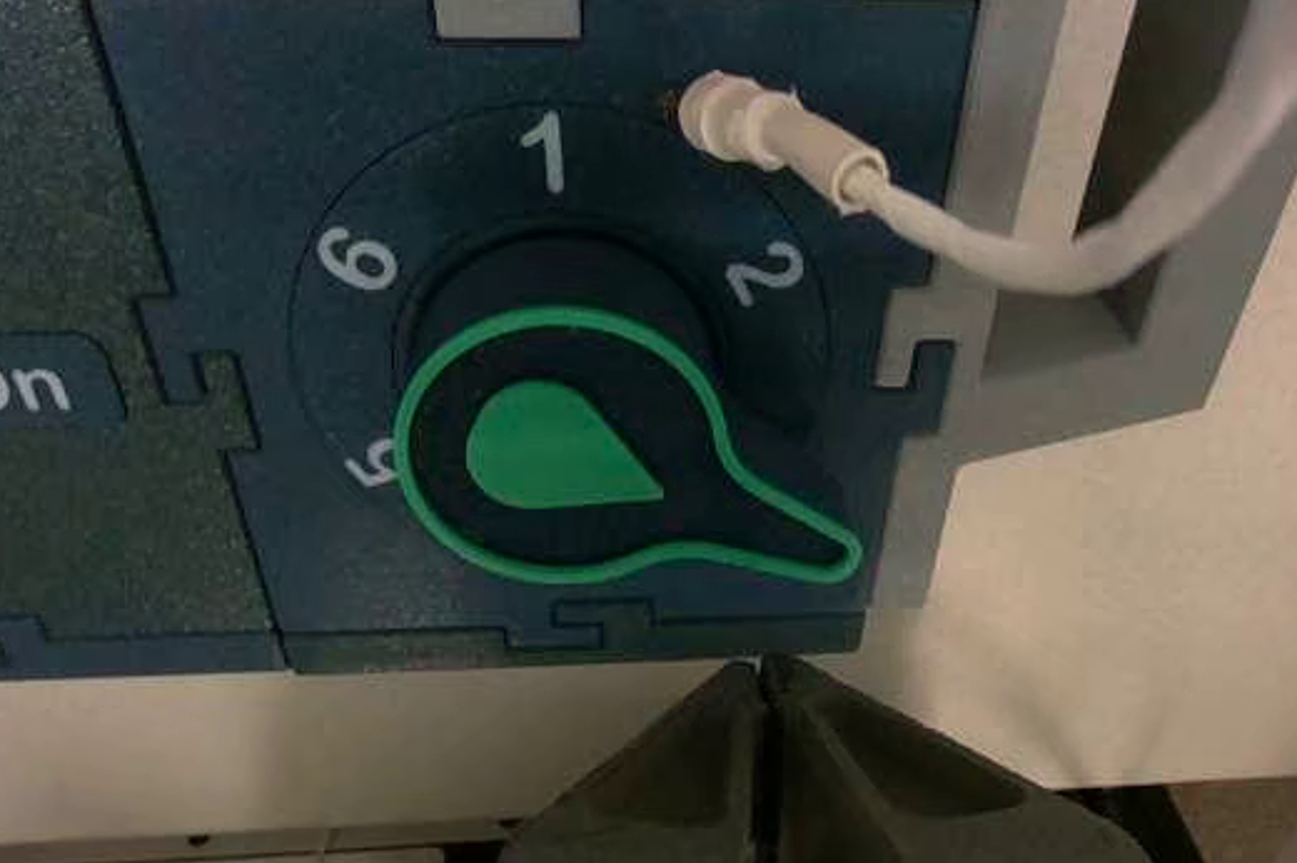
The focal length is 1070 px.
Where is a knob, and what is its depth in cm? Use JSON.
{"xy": [557, 445], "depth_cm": 13.0}
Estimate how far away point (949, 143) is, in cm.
13.1
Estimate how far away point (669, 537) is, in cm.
14.3
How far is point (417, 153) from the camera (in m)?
0.127
